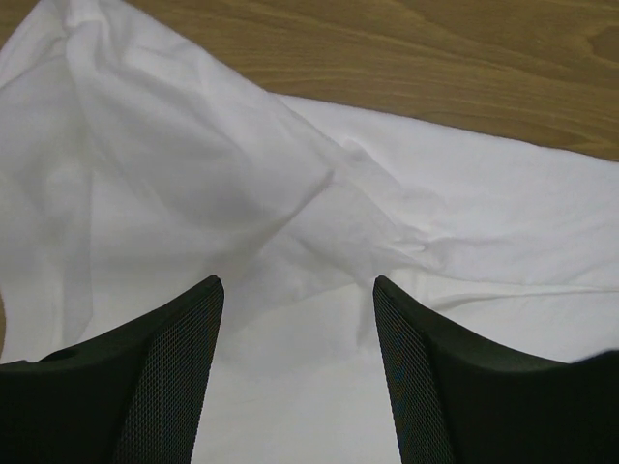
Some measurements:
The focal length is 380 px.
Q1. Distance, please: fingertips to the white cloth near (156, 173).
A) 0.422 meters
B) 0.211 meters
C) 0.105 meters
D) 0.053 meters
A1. C

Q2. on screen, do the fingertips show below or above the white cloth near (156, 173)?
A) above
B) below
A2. B

